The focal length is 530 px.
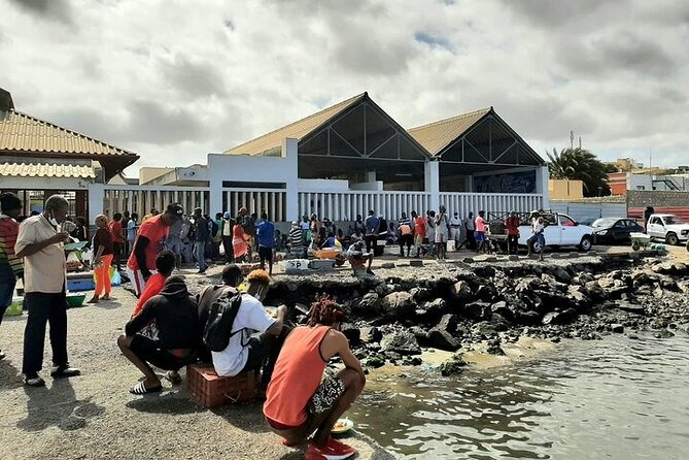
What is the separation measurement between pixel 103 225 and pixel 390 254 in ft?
39.8

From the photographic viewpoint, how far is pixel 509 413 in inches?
274

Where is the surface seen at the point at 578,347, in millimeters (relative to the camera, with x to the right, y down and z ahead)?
(4859, 2429, 10992)

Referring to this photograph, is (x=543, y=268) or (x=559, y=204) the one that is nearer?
(x=543, y=268)

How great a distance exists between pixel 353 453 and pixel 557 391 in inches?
194

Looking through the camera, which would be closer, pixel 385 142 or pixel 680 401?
pixel 680 401

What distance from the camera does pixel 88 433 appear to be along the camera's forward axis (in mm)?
4430

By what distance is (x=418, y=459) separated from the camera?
5.53 metres

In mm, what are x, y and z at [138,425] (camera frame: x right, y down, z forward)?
(-1791, 1697, 4598)

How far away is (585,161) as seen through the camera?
48000 mm

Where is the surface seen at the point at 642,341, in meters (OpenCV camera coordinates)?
(6.42, 2.41, 11.41)

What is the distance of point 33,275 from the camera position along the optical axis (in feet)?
17.9

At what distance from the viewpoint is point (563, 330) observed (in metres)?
12.4

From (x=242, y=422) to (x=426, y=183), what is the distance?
73.0 ft

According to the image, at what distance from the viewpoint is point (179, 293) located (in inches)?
206

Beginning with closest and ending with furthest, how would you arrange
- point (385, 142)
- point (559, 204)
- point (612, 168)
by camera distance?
point (385, 142) < point (559, 204) < point (612, 168)

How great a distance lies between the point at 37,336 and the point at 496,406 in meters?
5.68

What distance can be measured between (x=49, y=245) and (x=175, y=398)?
2076 millimetres

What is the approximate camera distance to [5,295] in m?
6.12

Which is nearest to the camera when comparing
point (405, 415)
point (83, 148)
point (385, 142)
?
point (405, 415)

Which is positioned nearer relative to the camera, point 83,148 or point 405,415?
point 405,415

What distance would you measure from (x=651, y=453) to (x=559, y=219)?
17652mm

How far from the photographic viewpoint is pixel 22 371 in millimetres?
5898
